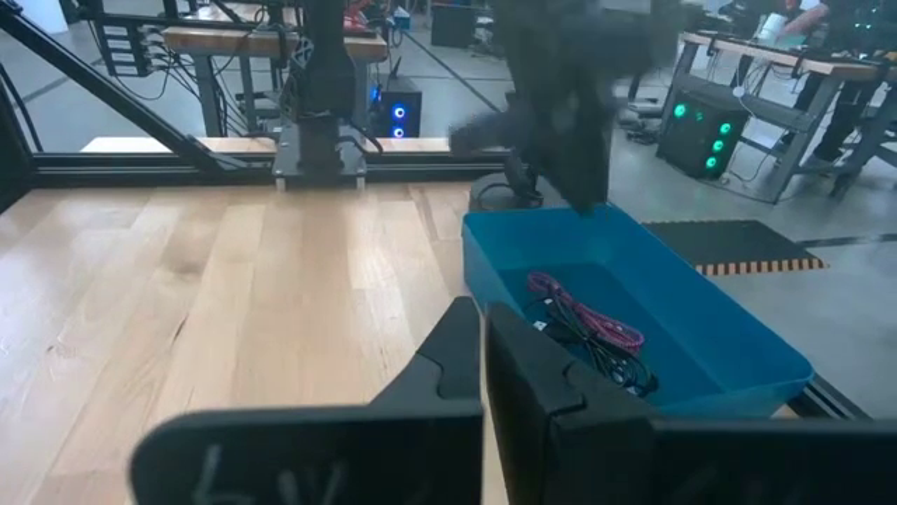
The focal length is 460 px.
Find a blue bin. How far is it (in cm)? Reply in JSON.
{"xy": [730, 371], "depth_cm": 36.8}
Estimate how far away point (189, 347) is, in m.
0.366
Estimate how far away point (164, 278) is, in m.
0.438
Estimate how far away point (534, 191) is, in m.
0.595
